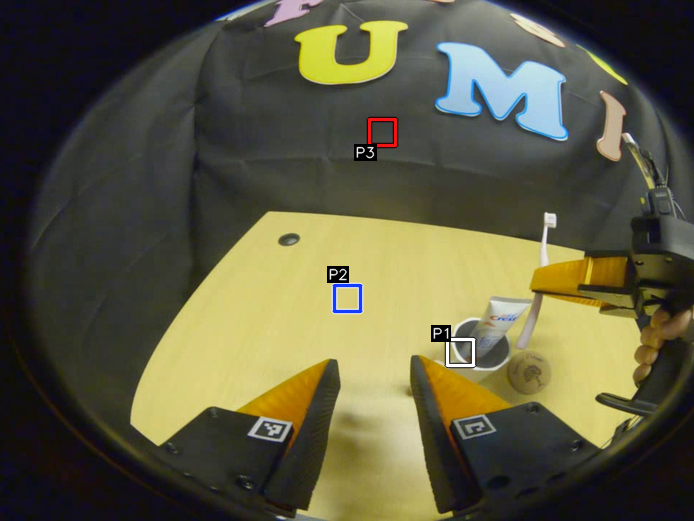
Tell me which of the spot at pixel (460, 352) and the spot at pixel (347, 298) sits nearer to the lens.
The spot at pixel (460, 352), by the look of it.
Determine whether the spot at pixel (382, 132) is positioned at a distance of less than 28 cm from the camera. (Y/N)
N
